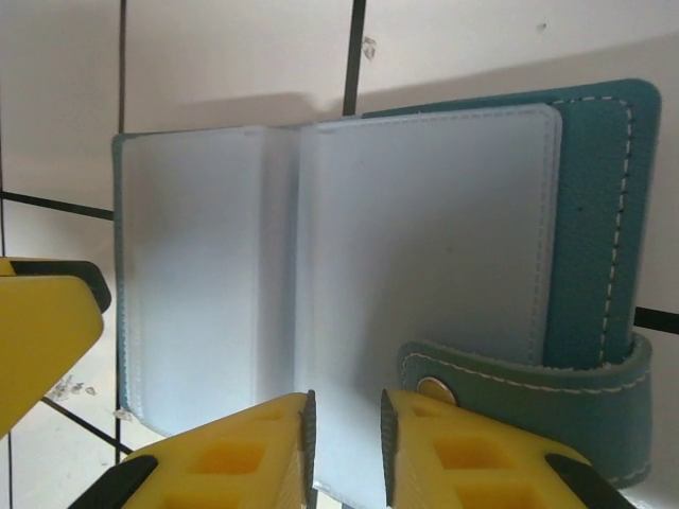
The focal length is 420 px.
[INFO] estimated 3D distance, the snap strap at (530, 387) to the spot at (41, 159): 218 millimetres
[INFO] estimated 3D distance, the spot at (416, 192) to the spot at (487, 424): 46 millimetres
[INFO] estimated 3D distance, the spot at (494, 32) to the spot at (656, 318): 69 millimetres
[INFO] estimated 3D distance, the spot at (153, 446) to the spot at (96, 460): 162 millimetres
[INFO] camera-to-snap strap at (530, 387) distance: 68 millimetres
[INFO] camera-to-spot at (487, 424) distance: 72 millimetres
[INFO] the spot at (96, 460) vs the spot at (656, 318) depth delta: 109 millimetres
